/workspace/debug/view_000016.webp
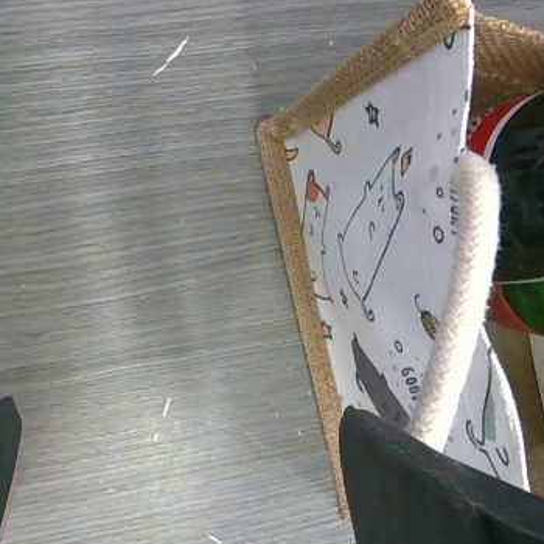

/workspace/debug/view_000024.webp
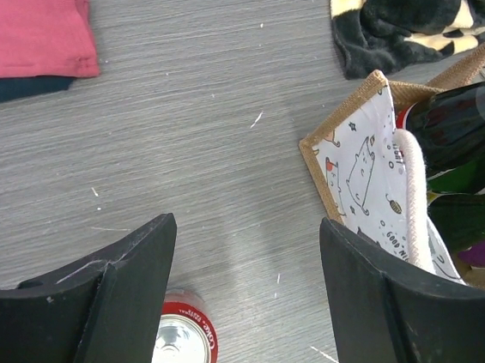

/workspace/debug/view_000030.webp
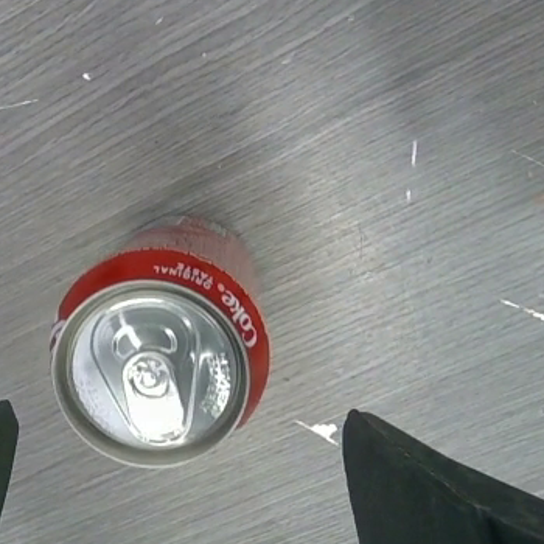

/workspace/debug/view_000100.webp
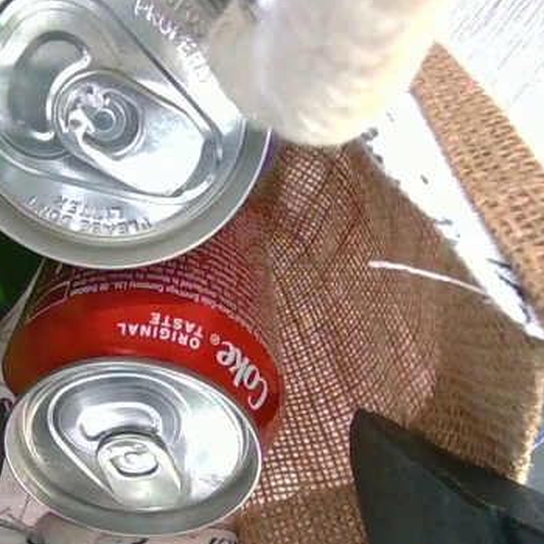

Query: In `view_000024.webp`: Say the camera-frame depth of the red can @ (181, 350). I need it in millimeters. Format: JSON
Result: {"value_mm": 214}
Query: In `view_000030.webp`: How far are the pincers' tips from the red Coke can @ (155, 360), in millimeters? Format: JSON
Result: {"value_mm": 19}
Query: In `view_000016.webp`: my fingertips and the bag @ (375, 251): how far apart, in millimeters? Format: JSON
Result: {"value_mm": 120}
